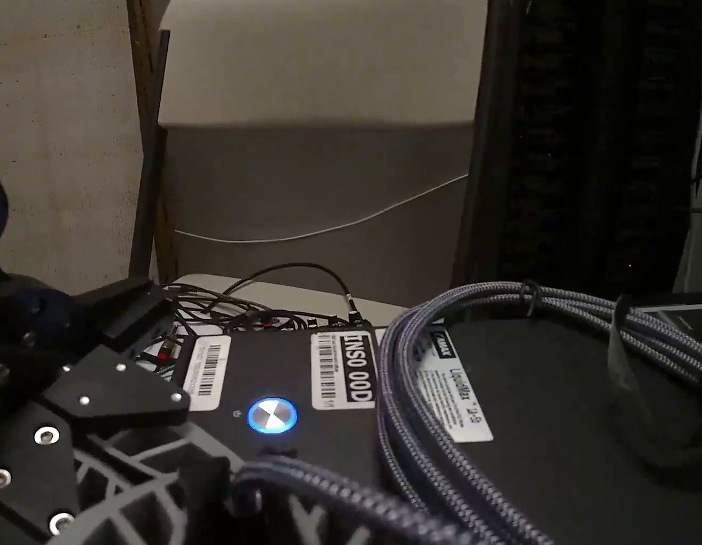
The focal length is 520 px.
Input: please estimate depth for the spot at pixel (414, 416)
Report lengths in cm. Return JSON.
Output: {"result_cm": 14.9}
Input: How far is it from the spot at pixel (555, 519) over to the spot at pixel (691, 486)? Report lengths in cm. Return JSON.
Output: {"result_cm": 4.7}
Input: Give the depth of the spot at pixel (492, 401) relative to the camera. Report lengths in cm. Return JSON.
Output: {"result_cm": 19.1}
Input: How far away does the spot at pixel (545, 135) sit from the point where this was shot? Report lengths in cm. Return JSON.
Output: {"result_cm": 93.5}
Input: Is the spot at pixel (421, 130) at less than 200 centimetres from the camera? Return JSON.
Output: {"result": true}
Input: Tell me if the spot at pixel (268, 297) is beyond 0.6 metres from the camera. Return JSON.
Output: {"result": true}
